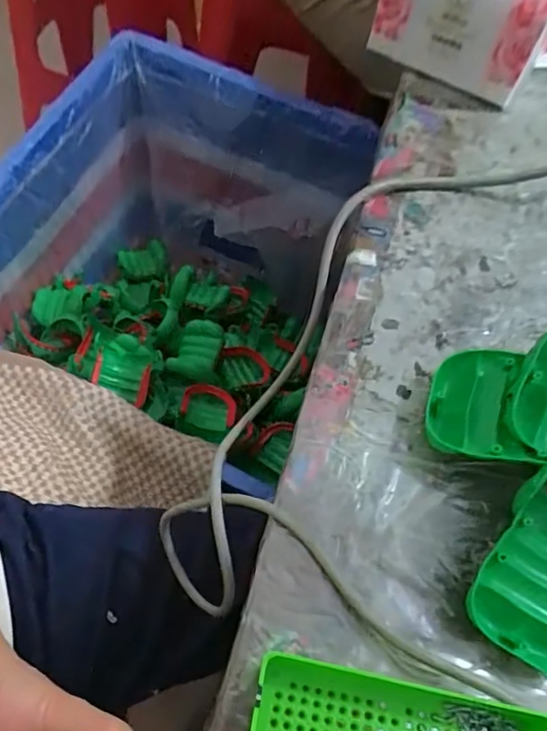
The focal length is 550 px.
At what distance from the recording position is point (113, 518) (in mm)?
475

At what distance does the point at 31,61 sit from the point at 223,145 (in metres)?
0.64

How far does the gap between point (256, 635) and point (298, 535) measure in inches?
2.60

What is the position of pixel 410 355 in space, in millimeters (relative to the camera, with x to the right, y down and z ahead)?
(91, 0, 403)

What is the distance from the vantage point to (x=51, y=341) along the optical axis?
36.19 inches

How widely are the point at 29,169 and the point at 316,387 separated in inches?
26.80

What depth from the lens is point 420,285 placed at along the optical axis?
436mm

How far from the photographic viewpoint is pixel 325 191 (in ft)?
3.21

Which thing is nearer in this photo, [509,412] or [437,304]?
[509,412]

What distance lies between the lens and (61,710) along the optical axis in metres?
0.22

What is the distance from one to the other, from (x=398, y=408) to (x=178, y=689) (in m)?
0.34

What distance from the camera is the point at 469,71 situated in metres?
0.51

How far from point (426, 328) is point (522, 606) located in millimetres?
196

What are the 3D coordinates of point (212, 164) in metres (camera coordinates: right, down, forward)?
(-0.113, -0.321, 1.053)

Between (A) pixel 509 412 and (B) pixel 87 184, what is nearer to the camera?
(A) pixel 509 412

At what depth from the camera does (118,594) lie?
40.8 cm

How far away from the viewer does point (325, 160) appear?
3.085 ft

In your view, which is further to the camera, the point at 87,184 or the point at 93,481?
the point at 87,184

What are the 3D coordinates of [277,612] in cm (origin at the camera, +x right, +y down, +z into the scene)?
(0.3, 14.6, 30.2)

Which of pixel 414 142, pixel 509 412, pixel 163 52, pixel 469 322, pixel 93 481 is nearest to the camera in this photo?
pixel 509 412

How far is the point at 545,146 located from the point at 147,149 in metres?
0.74

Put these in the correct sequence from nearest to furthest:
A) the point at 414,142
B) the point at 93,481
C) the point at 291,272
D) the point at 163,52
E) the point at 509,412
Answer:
the point at 509,412
the point at 414,142
the point at 93,481
the point at 163,52
the point at 291,272

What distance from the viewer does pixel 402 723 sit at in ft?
0.87
